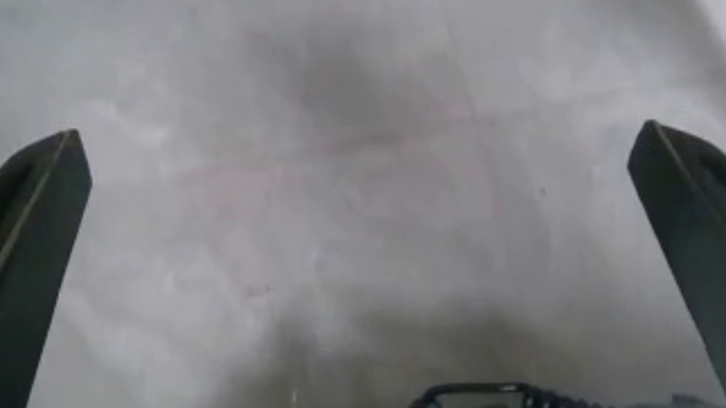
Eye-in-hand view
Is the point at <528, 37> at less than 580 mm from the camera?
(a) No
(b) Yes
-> a
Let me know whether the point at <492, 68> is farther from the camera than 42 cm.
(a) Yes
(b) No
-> a
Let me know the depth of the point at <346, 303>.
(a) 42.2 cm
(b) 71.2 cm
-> b
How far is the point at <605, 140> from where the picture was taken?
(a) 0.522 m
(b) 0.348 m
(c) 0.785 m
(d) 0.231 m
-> c
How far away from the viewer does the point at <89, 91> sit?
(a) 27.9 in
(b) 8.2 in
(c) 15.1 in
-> a
